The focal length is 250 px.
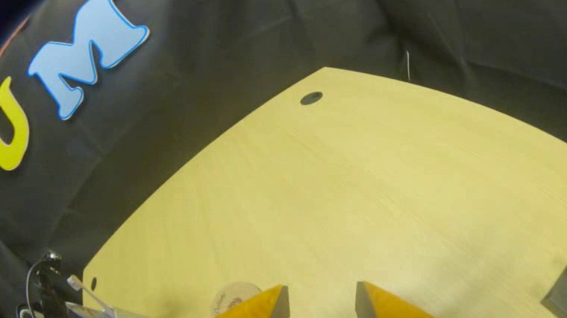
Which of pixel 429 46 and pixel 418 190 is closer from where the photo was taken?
pixel 418 190

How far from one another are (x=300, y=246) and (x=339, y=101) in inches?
13.50

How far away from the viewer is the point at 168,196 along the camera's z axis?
21.95 inches

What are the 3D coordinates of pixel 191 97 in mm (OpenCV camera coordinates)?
(-228, -183, 568)

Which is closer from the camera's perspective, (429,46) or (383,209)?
(383,209)

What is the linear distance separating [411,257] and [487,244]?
80 mm

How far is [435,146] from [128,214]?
2.591ft

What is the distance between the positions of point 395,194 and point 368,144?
0.11 metres

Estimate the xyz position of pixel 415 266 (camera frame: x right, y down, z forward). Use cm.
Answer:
(12.2, 10.8, 18.3)

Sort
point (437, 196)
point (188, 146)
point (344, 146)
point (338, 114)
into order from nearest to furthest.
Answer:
point (437, 196), point (344, 146), point (338, 114), point (188, 146)

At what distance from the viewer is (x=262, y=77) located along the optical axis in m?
0.62

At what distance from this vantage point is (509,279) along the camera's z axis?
11.8 centimetres

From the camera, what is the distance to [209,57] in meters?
0.53

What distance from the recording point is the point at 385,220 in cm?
23.9

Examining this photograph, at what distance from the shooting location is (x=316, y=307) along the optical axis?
195 millimetres

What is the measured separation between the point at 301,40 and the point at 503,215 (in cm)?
62.6

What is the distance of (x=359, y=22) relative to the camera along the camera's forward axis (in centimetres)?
58.7

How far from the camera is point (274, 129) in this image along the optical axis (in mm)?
521

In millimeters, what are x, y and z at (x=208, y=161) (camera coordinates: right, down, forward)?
(-178, 0, 570)

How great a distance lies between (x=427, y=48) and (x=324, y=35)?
0.925 ft

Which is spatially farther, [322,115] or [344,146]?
[322,115]

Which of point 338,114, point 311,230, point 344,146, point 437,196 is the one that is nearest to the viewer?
point 437,196

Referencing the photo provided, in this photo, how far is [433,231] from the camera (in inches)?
7.89
